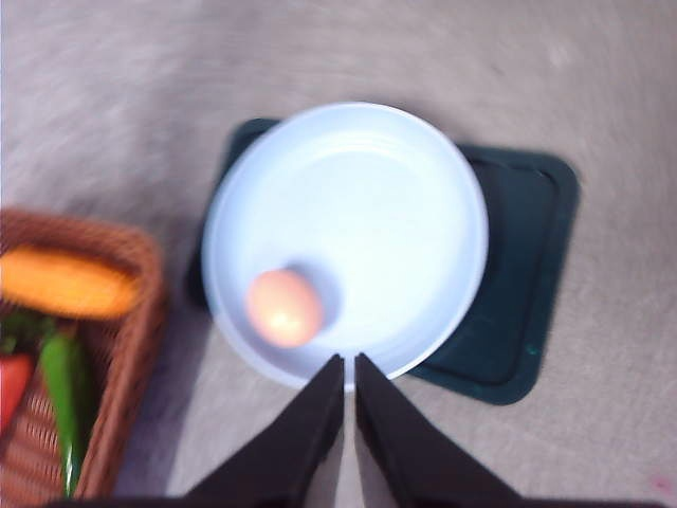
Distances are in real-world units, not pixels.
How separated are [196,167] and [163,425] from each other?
0.689 feet

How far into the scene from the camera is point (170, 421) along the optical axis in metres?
0.367

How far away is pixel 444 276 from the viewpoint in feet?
1.031

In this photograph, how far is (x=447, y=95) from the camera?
0.354 metres

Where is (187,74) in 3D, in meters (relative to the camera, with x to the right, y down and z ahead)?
(-0.145, -0.161, 0.436)

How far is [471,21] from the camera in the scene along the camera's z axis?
35.9 cm

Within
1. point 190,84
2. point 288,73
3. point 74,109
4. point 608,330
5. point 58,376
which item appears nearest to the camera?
point 608,330

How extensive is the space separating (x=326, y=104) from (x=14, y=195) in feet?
1.074

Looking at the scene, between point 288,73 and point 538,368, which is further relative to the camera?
point 288,73

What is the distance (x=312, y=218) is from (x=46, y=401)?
26.7 cm

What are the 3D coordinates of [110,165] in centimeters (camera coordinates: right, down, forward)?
(-21.7, -8.0, 44.1)

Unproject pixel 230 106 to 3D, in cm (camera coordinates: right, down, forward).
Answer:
(-10.1, -12.6, 41.4)

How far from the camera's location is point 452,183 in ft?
1.034

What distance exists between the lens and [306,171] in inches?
14.25

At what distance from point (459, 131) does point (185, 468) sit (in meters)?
0.317

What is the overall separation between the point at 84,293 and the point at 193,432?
0.429 ft

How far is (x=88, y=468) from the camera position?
12.11 inches

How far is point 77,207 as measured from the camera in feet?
1.448

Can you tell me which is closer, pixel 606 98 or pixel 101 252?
pixel 606 98

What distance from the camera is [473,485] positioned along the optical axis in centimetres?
6.8

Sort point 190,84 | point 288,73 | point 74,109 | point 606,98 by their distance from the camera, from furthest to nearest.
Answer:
1. point 74,109
2. point 190,84
3. point 288,73
4. point 606,98

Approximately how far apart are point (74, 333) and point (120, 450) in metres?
0.100

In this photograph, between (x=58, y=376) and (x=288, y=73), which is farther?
(x=288, y=73)
